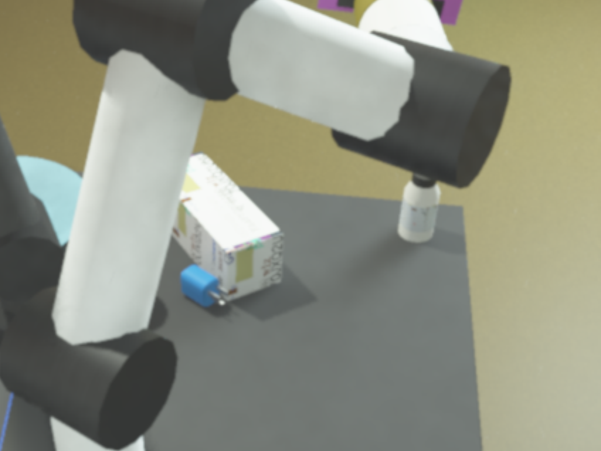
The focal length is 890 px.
Estimate how far from the lens the bottle at pixel 418,209 is. Reply in plain English.
Approximately 1.09 m.
Estimate how far from the lens the plug at pixel 201,287 is. Reply in plain English.
Approximately 0.98 m.
Estimate how far from the lens the spot at 332,64 is. Reply in plain English.
Approximately 0.60 m.
Estimate how far from the lens the box at pixel 226,231 is. Reply in plain English.
Approximately 1.00 m.
